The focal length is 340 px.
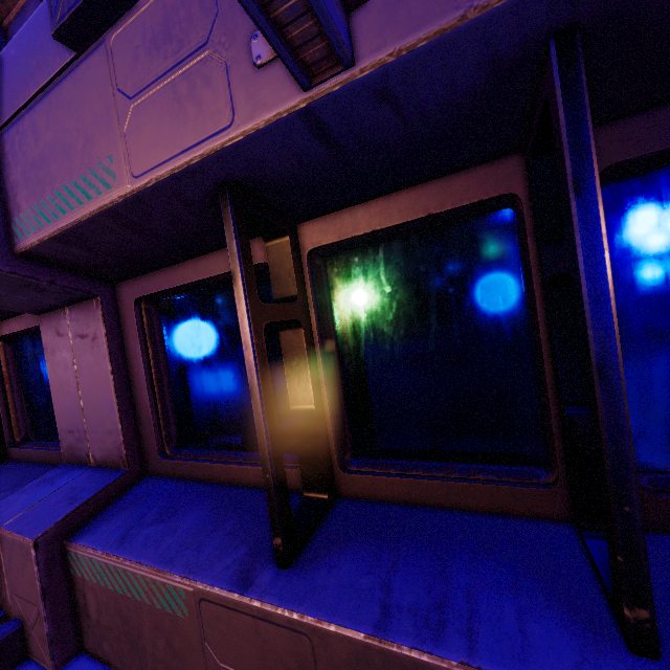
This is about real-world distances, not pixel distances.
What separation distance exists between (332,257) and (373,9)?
101 centimetres

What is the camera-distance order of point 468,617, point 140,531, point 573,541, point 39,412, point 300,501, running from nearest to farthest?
point 468,617, point 573,541, point 300,501, point 140,531, point 39,412

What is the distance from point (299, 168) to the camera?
1.28 metres

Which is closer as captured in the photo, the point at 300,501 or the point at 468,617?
the point at 468,617

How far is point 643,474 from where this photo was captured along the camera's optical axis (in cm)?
124

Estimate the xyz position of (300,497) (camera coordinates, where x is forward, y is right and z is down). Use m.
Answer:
(1.77, -0.18, 0.86)

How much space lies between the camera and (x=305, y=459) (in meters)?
1.69

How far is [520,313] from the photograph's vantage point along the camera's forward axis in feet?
4.66

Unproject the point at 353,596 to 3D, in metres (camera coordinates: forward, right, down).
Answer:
(1.21, 0.07, 0.94)

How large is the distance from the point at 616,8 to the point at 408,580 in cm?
175

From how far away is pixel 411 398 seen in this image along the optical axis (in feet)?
5.47

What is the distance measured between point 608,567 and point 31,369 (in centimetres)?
464

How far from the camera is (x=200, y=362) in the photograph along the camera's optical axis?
2318mm

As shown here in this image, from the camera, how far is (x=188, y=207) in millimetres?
1512

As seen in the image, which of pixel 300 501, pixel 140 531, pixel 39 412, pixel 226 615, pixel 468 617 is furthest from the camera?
pixel 39 412

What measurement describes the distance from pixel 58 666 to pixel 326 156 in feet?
9.80

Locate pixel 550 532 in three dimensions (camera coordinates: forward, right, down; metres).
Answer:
(1.24, 0.80, 0.73)

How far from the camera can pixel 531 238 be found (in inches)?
48.4

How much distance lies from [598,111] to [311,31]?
0.92 metres

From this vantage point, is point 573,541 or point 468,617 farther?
point 573,541

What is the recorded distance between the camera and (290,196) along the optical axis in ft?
4.75

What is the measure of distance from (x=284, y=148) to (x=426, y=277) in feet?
2.72
